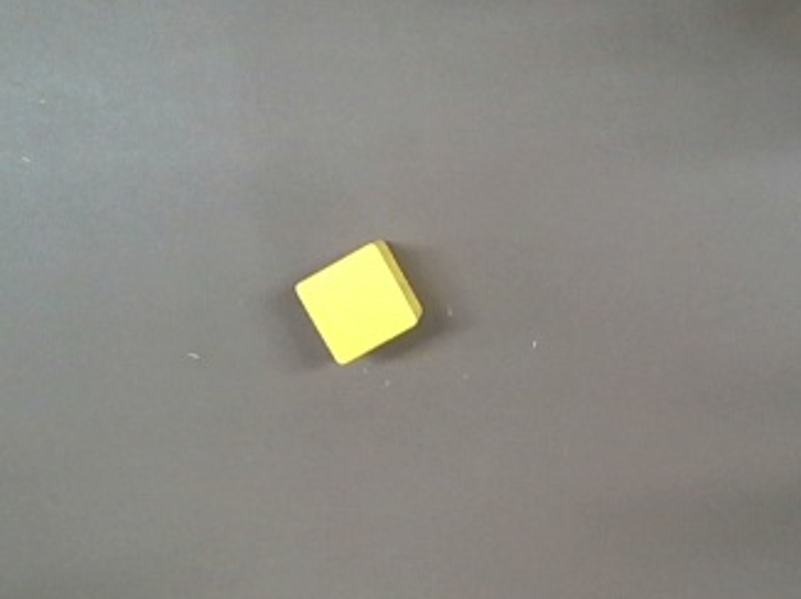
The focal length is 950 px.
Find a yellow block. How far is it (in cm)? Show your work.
Location: (359, 300)
Edges: (318, 326), (403, 278)
Apparent span = √((403 − 318)² + (326 − 278)²) = 98 px
True span ≈ 5.2 cm
Depth = focal length × true span / apparent span = 950 × 5.2 / 98 = 50.4 cm
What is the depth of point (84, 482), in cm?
57.2
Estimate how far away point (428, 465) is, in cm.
57.0
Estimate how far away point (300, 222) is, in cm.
54.3
